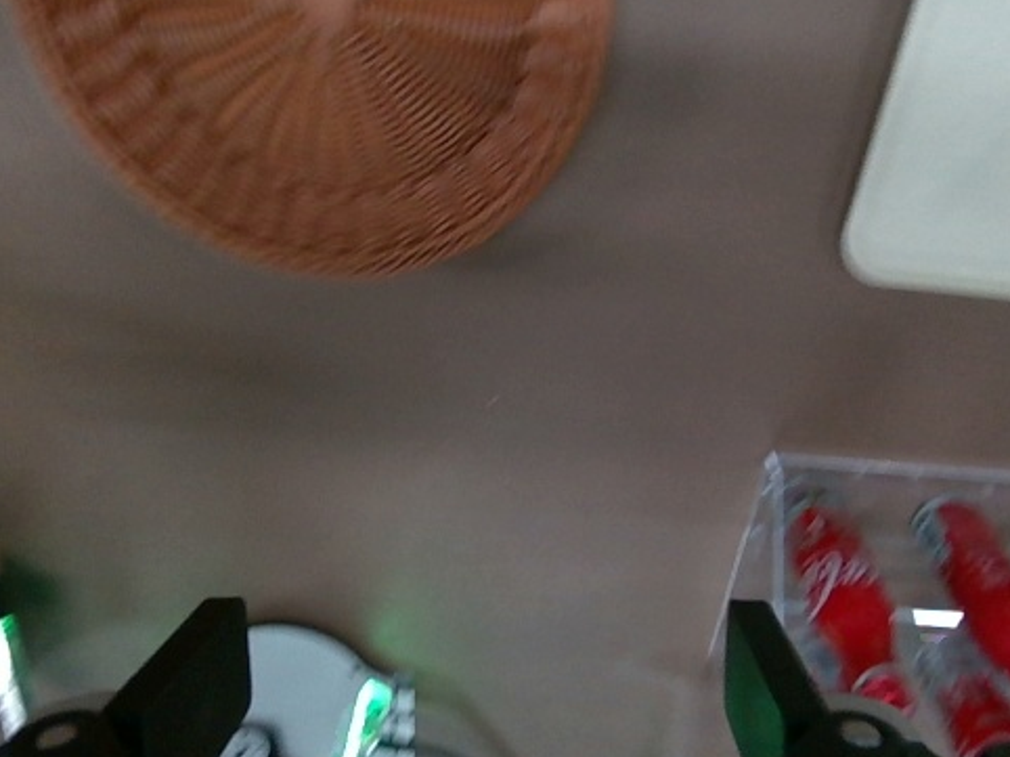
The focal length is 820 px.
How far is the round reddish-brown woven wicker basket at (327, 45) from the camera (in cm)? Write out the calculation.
Real size: about 28.8 cm
Edges: (34, 55), (604, 55)
Size in the image = 604 - 34 = 570 px
Depth = focal length * real size / size in the image = 820 * 28.8 / 570 = 41.4 cm
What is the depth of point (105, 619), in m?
0.69
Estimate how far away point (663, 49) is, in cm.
45.3
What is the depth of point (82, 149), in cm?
48.6
